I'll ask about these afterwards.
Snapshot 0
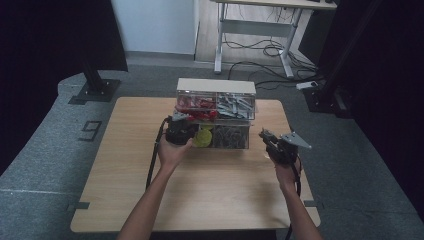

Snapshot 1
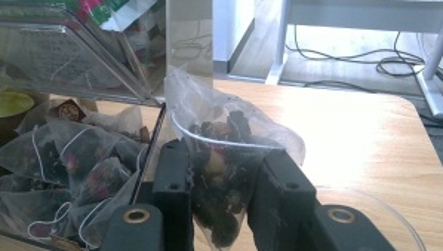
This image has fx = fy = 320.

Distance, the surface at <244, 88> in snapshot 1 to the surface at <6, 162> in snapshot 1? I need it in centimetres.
30.9 cm.
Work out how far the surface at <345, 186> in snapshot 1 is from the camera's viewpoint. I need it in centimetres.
30.2 cm.
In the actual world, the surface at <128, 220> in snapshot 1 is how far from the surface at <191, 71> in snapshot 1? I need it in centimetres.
15.3 cm.
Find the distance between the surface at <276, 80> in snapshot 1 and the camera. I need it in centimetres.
175.9 cm.
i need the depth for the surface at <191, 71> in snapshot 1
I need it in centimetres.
21.0 cm.
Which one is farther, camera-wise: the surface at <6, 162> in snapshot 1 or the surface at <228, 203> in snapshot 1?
The surface at <6, 162> in snapshot 1.
